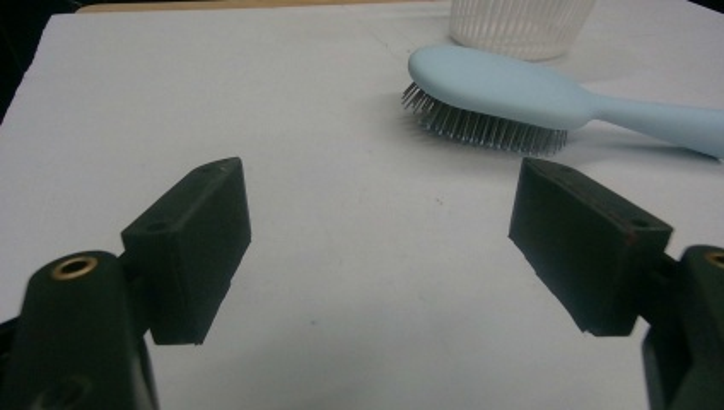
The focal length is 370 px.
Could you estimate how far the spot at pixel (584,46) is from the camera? 39.4 centimeters
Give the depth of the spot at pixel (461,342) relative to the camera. 14.5 centimeters
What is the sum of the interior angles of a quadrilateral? 360 degrees
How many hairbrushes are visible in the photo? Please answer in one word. One
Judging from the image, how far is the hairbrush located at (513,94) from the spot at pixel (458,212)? 7.9 centimeters
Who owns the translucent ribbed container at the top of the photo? Cannot be determined from the photo
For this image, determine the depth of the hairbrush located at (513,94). 21.5 centimeters
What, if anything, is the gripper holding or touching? The gripper is not holding or touching anything.
